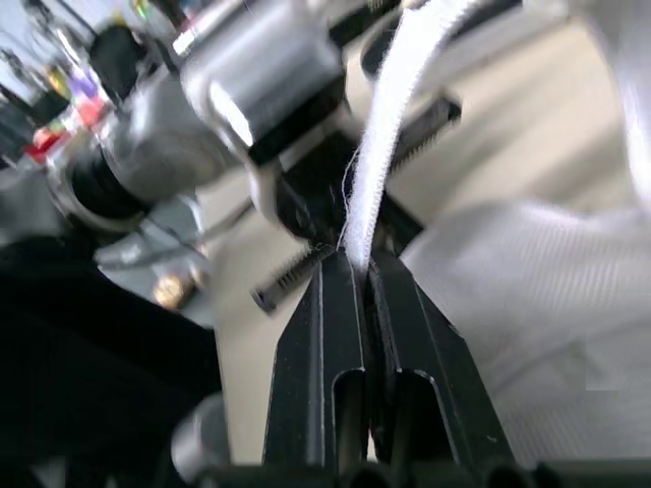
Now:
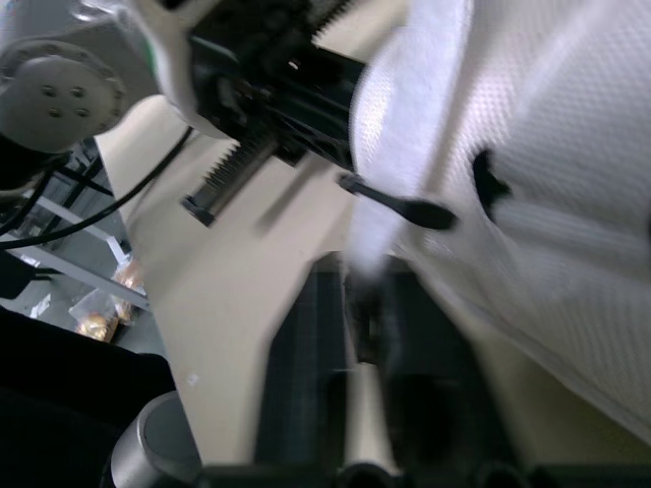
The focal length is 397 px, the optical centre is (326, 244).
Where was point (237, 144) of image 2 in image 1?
[304, 253]
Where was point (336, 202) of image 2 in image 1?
hidden
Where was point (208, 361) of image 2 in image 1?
[256, 414]
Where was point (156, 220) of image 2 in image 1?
[233, 261]
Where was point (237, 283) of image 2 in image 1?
hidden
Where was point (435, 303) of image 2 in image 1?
on the gripper
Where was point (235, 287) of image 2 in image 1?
hidden
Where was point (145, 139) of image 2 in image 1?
[235, 173]
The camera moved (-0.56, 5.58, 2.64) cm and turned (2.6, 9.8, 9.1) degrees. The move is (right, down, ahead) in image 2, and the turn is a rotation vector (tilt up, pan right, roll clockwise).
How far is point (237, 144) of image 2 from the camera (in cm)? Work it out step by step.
Match in image 1: (304, 253)
Lens distortion: small
Without the rotation = (304, 253) rotated by (-2.6, -9.8, -9.1) degrees = (238, 280)
Parallax in y = 280 − 144 = 136 px
Pixels from centre = 280 − 244 = 36 px
Depth = (focal length × move down − pixels from centre × move ahead) ÷ parallax = (397 × 5.58 − 36 × 2.64) ÷ 136 = (2215.26 − 95.04) ÷ 136 = 2120.22 ÷ 136 = 15.6 cm
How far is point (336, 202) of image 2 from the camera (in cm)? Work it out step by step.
Match in image 1: hidden, so can't triangulate
Depth by eye ≈ 16.9 cm
